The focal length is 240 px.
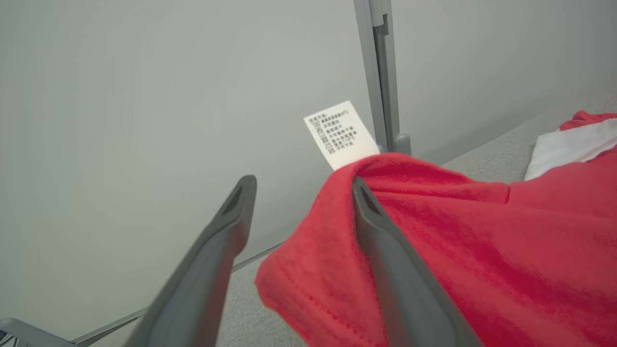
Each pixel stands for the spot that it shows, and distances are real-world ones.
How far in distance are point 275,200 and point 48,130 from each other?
0.422 m

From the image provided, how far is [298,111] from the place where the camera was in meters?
0.459

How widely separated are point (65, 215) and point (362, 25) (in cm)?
67.5

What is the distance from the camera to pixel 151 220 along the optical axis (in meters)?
0.501

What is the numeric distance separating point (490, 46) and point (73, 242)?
0.992 meters

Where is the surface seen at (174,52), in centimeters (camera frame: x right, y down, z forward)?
(-20.6, -17.7, 35.9)

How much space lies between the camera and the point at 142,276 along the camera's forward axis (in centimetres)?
57.8

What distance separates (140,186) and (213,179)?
139 mm

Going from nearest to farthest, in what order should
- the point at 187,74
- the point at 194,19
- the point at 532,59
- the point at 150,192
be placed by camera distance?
the point at 194,19, the point at 187,74, the point at 150,192, the point at 532,59

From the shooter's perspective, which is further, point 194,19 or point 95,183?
point 95,183

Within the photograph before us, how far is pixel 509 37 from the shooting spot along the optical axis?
49.1cm

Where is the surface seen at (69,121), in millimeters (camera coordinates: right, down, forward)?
(-388, -73, 366)

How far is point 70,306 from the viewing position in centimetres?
57.0

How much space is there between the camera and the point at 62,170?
400 mm

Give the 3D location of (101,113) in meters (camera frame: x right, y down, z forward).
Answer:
(-0.338, -0.087, 0.374)

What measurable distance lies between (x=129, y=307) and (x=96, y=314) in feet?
0.312

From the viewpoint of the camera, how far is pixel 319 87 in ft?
1.467

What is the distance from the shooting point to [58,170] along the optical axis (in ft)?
1.305

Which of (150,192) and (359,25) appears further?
(150,192)

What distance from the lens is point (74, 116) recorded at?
36.4 centimetres

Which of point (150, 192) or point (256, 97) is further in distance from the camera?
point (150, 192)

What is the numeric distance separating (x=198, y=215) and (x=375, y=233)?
52.8cm

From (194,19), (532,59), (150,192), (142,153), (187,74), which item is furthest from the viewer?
(532,59)
